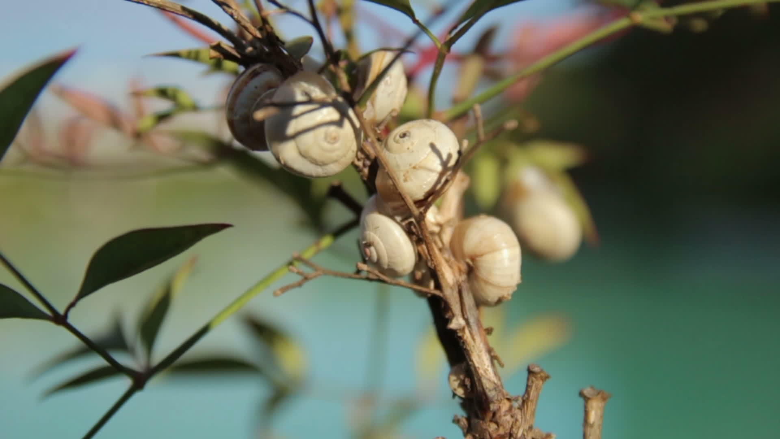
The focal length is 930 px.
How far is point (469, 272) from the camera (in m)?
0.15
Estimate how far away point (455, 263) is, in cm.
14.5
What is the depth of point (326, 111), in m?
0.13
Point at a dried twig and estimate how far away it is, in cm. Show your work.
Pixel: (360, 275)
Edges: (289, 270), (440, 292)
Size in the image = √((440 − 289)² + (292 − 270)²) = 153 px
True size ≈ 2.3 cm
Distance = focal length × true size ÷ size in the image = 930 × 2.3 ÷ 153 = 14.0 cm
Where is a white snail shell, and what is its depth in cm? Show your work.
Pixel: (312, 127)
Edges: (294, 74), (328, 176)
Size in the image = √((328 − 294)² + (176 − 74)²) = 108 px
True size ≈ 1.5 cm
Distance = focal length × true size ÷ size in the image = 930 × 1.5 ÷ 108 = 12.9 cm
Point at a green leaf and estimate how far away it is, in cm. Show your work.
Pixel: (139, 253)
Edges: (74, 300), (230, 225)
Size in the image = √((230 − 74)² + (300 − 225)²) = 173 px
True size ≈ 2.6 cm
Distance = focal length × true size ÷ size in the image = 930 × 2.6 ÷ 173 = 14.0 cm
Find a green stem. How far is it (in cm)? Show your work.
Pixel: (249, 297)
Edges: (149, 372), (356, 220)
Size in the image = √((356 − 149)² + (372 − 220)²) = 257 px
True size ≈ 4.3 cm
Distance = focal length × true size ÷ size in the image = 930 × 4.3 ÷ 257 = 15.6 cm
